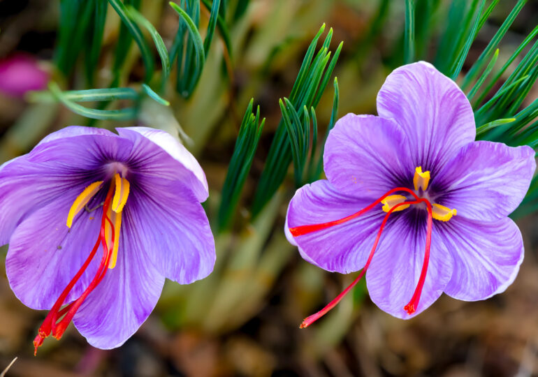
- How far into the scene is the yellow anther near x=117, y=233, counting from the camera in centimeters?
- 15.1 centimetres
- What is the depth value of the purple crocus flower near x=413, y=198 in centimeters?
- 15.8 centimetres
- Distance of the red stigma thread near x=75, y=305 from the lens in centimeters?
- 14.0 centimetres
- For this image, determine the depth of the point at x=532, y=138. Report lengths in centimeters.
- 14.8 centimetres
- Depth of the point at x=397, y=274 from the viewer in centimeters?
- 14.9 centimetres
